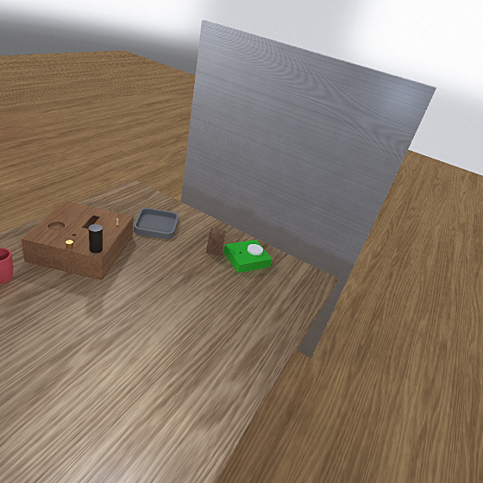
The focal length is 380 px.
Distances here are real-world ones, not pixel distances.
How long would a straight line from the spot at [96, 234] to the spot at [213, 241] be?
~330 mm

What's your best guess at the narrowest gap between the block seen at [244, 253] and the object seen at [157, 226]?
~159 mm

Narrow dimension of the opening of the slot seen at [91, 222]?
~20 mm

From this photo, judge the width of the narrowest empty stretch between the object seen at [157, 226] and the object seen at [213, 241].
~111 mm

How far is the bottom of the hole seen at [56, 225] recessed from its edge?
~8 mm

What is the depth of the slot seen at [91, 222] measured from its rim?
~23 mm

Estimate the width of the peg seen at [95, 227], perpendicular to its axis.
~30 mm

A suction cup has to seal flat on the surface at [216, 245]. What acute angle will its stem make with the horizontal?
~0°

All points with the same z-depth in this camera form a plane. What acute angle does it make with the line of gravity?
~34°

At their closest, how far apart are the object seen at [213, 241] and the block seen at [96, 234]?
~219 mm

